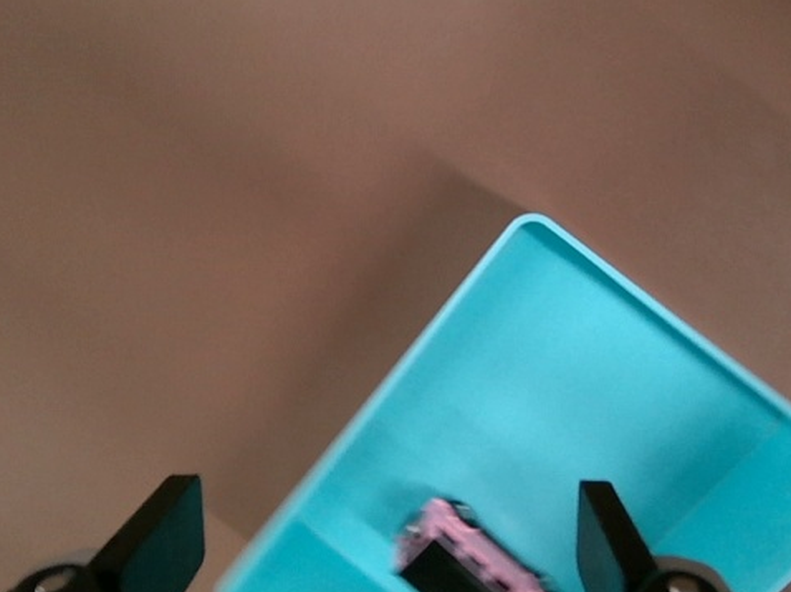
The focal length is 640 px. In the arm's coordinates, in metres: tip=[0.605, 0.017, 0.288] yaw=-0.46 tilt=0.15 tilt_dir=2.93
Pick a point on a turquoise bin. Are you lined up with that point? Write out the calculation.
Turquoise bin: at (550, 377)
Going straight down, the gripper lands at: (479, 282)
Error right in the picture ≈ 0.049 m
Error up in the picture ≈ -0.067 m
Picture right, in the arm's axes = (cos(yaw), sin(yaw)) = (cos(-0.46), sin(-0.46)) = (0.896, -0.444)
Picture up, in the arm's axes = (-sin(yaw), cos(yaw)) = (0.444, 0.896)
Move = error right × picture right + error up × picture up = 0.049 × (0.896, -0.444) + (-0.067) × (0.444, 0.896) = (0.014, -0.082) m
New position = tip + move = (0.605, 0.017) + (0.014, -0.082) = (0.619, -0.065) m
Length of the move = √(0.014² + (-0.082)²) = 0.083 m
Lined up (within 0.02 m)? 0.083 ≥ 0.02, so no
